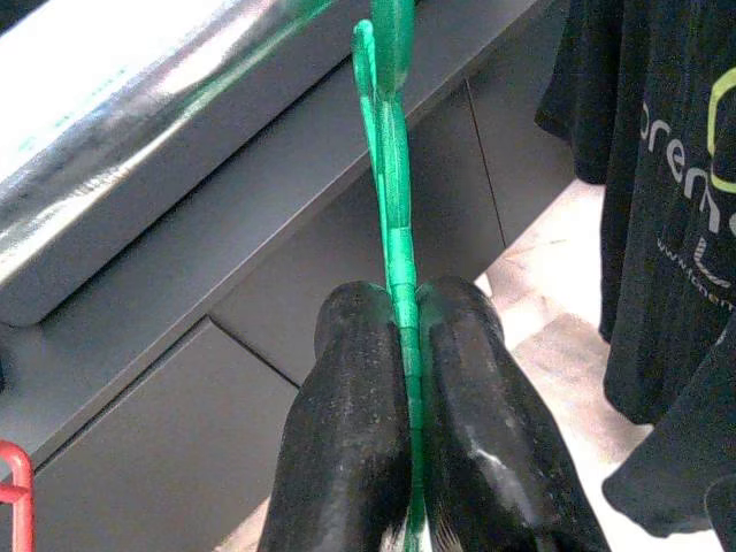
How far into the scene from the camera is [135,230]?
52.6cm

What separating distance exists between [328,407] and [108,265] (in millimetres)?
552

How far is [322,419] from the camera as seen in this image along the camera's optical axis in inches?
2.34

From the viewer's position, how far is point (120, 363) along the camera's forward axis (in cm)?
42.8

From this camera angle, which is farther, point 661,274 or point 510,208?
point 510,208

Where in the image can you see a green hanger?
(393, 174)

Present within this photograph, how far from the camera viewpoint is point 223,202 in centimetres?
51.3

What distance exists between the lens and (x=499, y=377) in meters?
0.06

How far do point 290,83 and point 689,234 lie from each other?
0.44 m

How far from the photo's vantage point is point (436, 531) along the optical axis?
6.7 cm

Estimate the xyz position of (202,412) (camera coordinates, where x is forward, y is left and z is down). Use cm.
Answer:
(50.0, 18.0, 15.1)

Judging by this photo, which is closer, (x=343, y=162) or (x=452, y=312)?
(x=452, y=312)

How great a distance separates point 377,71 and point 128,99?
0.139 feet

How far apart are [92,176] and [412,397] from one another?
0.06 m

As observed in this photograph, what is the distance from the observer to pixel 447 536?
0.06 metres

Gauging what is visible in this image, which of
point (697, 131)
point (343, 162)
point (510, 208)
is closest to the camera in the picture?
point (697, 131)

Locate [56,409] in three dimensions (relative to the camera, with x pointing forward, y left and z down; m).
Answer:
(0.424, 0.286, 0.127)

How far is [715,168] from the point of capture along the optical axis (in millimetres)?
277
